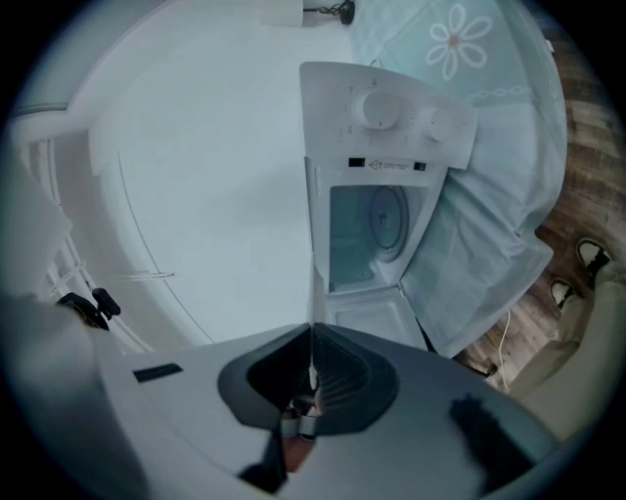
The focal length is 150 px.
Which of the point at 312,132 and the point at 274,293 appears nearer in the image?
the point at 312,132

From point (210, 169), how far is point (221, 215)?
234mm

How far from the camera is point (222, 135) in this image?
507mm

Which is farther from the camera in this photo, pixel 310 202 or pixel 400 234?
pixel 400 234

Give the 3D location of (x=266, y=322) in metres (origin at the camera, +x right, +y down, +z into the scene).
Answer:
(-0.365, 0.576, 1.041)

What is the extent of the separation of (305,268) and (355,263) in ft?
1.374

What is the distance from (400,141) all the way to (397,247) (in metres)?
0.257

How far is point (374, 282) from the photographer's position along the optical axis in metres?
0.401

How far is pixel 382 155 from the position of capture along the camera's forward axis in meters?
0.150

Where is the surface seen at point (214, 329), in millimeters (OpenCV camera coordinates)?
(-899, 740, 1093)

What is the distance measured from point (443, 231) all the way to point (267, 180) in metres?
0.670

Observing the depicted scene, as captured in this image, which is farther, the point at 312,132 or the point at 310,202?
the point at 310,202

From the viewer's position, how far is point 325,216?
0.225m

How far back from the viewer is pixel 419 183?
7.84 inches

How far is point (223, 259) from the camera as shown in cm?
78.3

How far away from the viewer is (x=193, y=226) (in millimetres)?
684

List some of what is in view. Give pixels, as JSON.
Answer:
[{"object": "glass turntable", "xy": [389, 220]}, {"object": "plate", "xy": [311, 293]}, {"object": "microwave", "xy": [391, 112]}]

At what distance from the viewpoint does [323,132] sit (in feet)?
0.401
